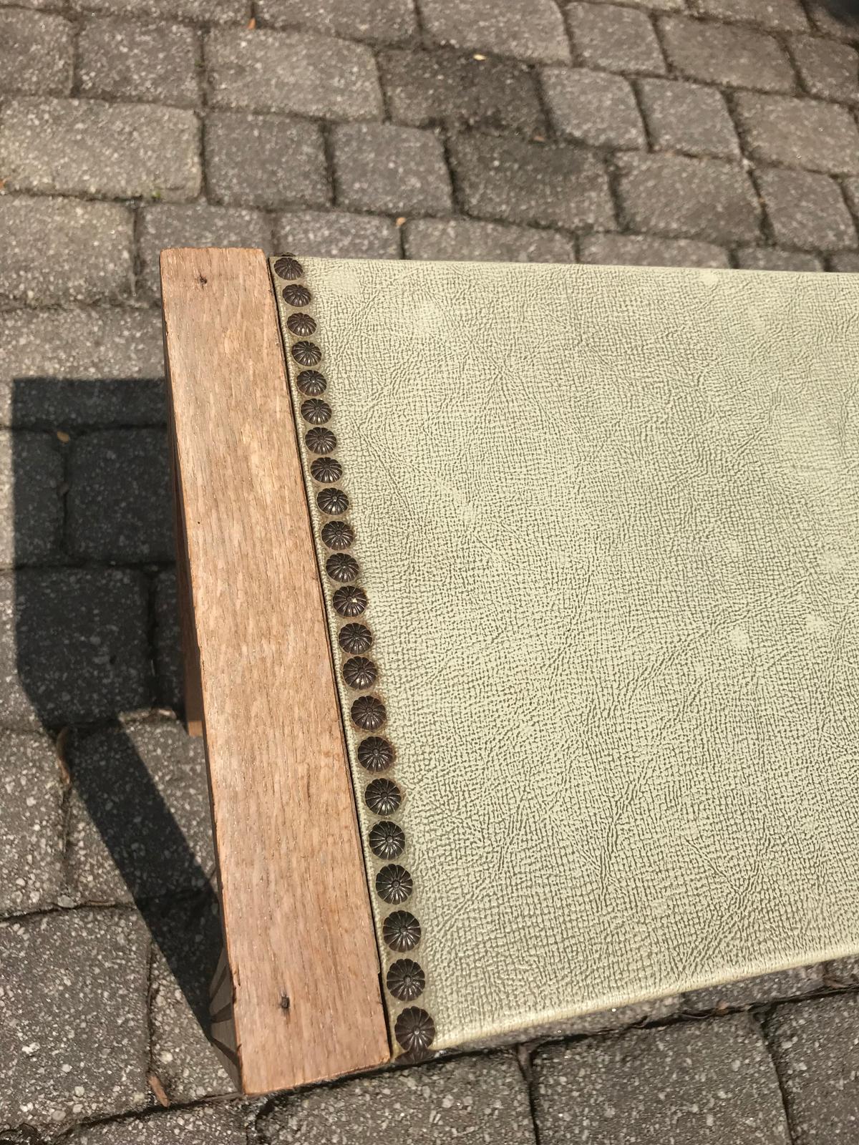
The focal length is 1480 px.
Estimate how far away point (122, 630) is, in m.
0.703
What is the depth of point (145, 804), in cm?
66.9
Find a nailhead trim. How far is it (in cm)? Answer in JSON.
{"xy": [358, 667], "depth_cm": 49.5}
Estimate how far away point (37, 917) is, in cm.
63.7
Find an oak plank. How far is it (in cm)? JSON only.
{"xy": [265, 690], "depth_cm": 48.8}
